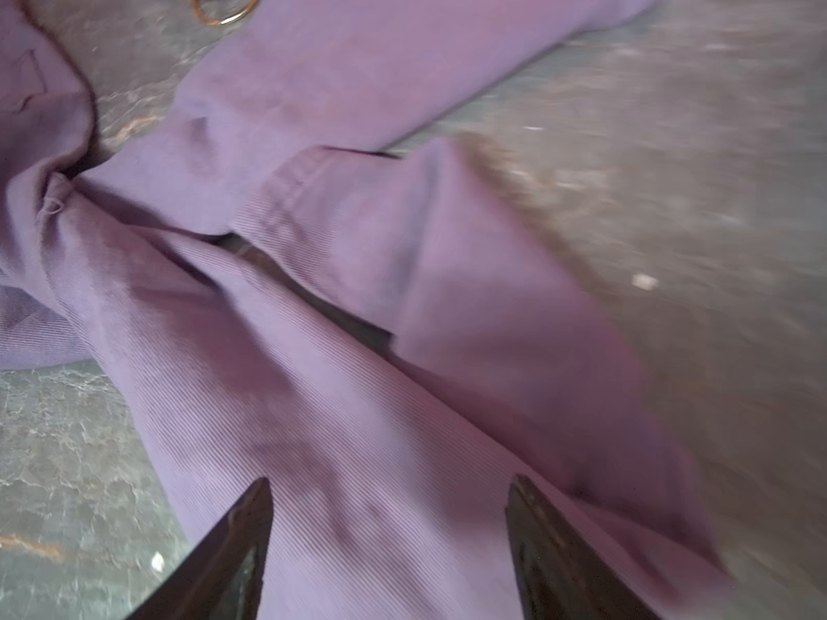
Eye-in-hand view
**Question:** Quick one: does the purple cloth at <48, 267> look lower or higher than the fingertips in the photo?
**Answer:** higher

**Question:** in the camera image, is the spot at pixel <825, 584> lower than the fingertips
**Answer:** yes

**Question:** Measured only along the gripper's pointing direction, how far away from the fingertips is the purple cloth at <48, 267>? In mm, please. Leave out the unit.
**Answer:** 111

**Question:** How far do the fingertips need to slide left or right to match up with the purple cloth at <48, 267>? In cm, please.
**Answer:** left: 17.5

